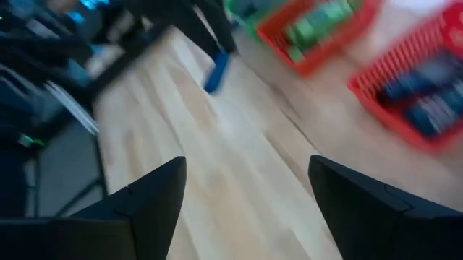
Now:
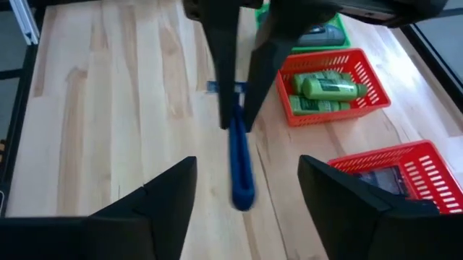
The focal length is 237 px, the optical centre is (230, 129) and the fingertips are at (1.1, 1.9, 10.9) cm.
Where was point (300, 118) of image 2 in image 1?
[305, 62]
